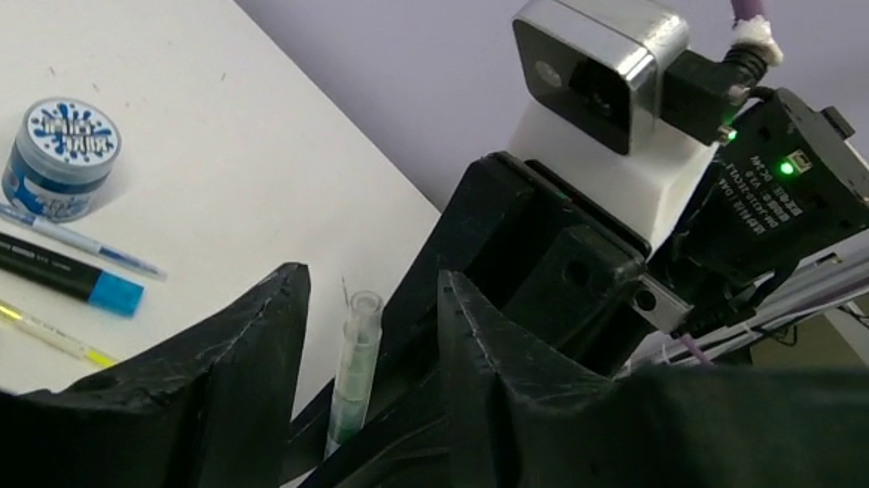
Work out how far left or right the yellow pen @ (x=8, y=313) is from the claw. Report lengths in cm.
24.5 cm to the left
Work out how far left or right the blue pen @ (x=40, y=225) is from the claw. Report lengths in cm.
25.0 cm to the left
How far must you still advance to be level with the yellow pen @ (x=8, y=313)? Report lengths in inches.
roughly 4.2 in
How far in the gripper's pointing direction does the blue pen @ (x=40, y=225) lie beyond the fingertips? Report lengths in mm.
roughly 176 mm
